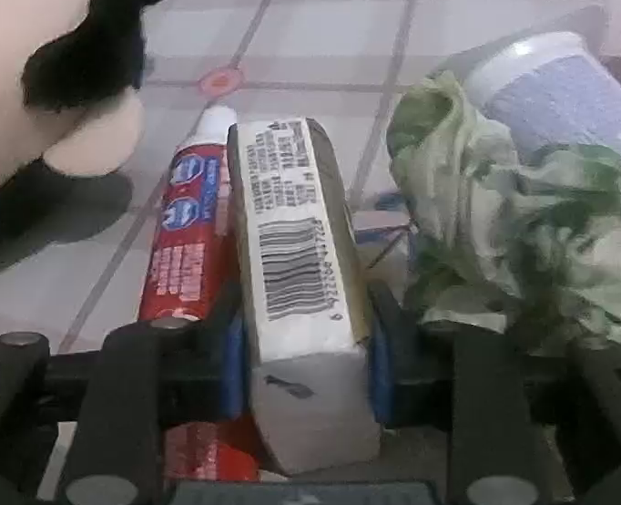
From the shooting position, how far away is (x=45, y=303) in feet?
0.708

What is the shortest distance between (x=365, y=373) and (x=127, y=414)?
46mm

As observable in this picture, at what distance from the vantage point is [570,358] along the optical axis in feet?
0.296

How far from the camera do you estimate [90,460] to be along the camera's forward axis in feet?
0.218

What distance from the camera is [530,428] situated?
72 millimetres

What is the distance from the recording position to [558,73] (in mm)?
169

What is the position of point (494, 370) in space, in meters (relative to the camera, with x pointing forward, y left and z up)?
(0.086, -0.024, -0.016)

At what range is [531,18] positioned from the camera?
262 millimetres

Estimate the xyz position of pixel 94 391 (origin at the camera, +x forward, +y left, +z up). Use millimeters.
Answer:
(80, 26, -18)

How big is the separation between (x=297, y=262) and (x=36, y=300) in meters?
0.134

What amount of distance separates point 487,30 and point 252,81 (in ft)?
0.332

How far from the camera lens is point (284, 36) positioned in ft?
0.960

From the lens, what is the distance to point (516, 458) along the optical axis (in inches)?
2.64

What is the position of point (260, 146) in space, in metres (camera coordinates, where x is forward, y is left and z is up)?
(0.146, 0.011, 0.023)

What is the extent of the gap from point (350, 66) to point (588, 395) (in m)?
0.213

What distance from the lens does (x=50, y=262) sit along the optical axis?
228 mm
